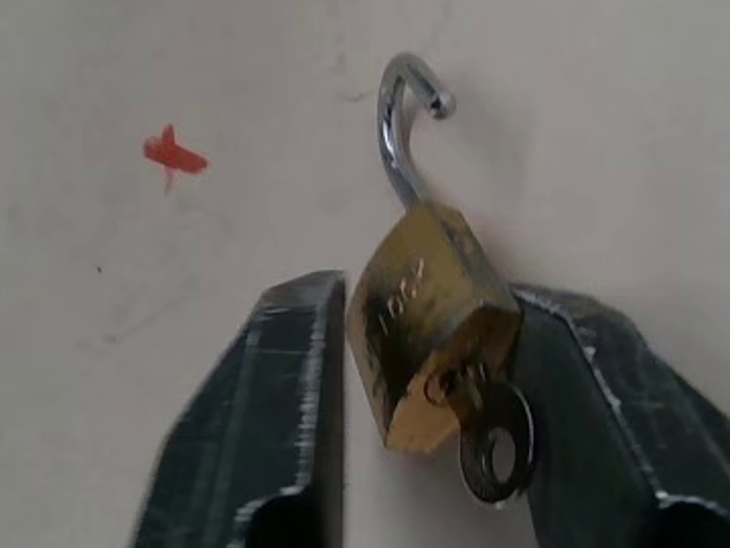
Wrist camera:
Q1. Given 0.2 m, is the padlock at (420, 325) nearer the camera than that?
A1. yes

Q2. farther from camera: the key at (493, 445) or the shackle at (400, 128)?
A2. the shackle

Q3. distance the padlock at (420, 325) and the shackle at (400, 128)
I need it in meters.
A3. 0.038 m

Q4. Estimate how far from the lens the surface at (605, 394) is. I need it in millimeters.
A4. 74 mm

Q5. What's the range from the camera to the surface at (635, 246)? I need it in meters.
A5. 0.100 m

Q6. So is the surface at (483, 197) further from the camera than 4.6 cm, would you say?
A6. yes

